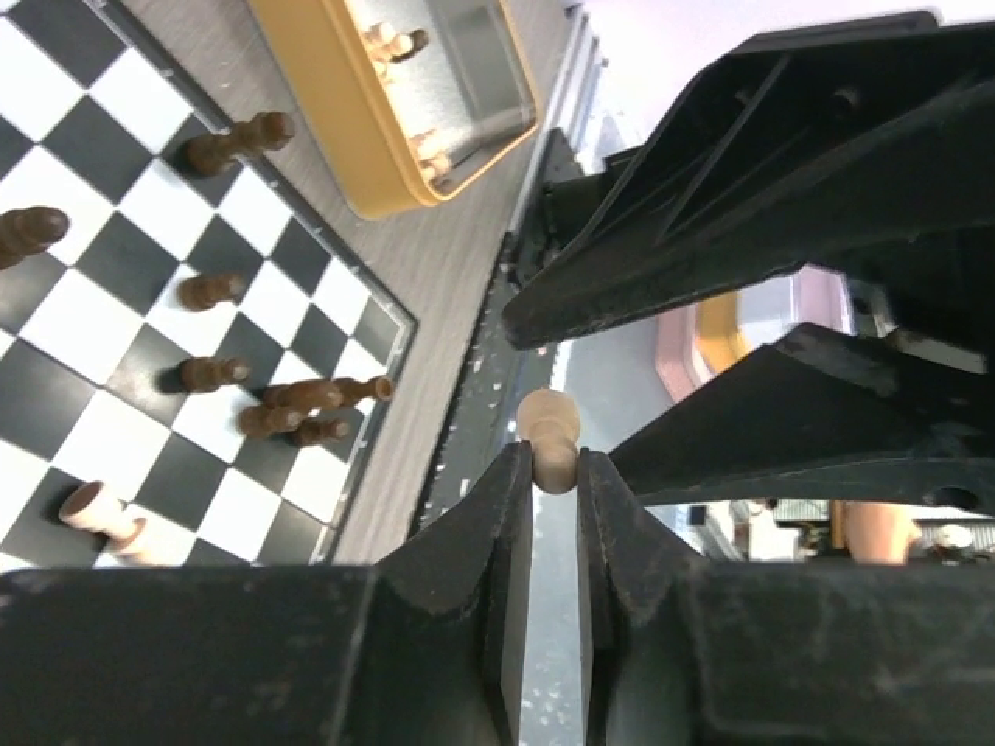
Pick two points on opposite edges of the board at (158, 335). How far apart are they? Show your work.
Actual size: about 20.3 cm
Opposite edges: (158, 45), (158, 526)
Apparent size = 526 - 45 = 481 px
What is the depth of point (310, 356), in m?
0.343
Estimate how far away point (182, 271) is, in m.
0.284
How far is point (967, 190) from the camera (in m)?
0.096
